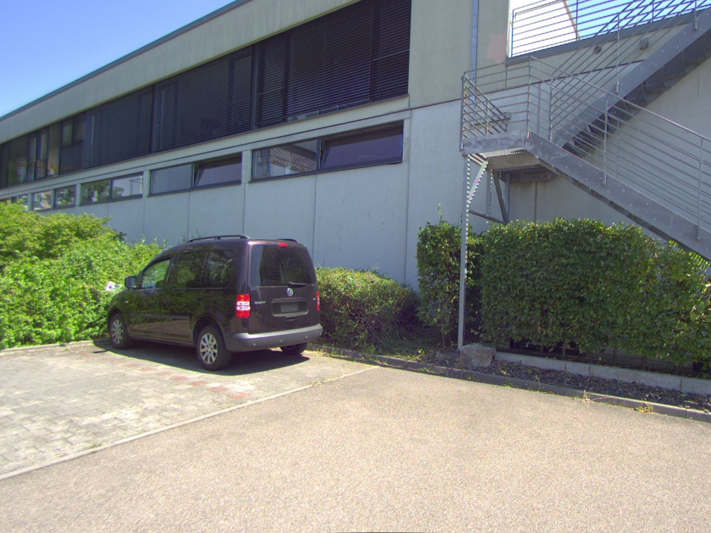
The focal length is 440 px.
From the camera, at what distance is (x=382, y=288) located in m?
7.87

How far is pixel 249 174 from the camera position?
1340cm

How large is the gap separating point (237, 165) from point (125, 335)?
6.94 meters

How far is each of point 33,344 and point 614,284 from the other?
898cm

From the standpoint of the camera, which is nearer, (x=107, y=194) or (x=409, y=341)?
(x=409, y=341)

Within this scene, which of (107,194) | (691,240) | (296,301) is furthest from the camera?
(107,194)

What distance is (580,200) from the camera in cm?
767

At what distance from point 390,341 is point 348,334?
81 centimetres

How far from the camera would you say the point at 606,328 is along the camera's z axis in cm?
547

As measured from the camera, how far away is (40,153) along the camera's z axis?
23.7 metres

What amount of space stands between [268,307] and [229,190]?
834 cm

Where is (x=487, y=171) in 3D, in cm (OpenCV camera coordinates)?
(233, -161, 755)

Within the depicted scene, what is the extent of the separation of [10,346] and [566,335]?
8.55m

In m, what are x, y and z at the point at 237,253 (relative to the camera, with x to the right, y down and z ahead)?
(-1.60, -0.16, 6.11)

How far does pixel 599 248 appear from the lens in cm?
540

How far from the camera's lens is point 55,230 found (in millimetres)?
14359

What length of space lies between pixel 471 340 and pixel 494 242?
4.76ft

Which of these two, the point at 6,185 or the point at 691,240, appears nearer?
the point at 691,240

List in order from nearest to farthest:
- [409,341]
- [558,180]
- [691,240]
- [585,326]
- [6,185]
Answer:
[691,240] → [585,326] → [409,341] → [558,180] → [6,185]

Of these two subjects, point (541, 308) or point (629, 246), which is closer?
point (629, 246)

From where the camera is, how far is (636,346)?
5231 millimetres

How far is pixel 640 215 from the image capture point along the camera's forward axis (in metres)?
5.23

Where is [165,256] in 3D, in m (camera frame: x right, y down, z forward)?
(-3.04, -0.15, 7.26)
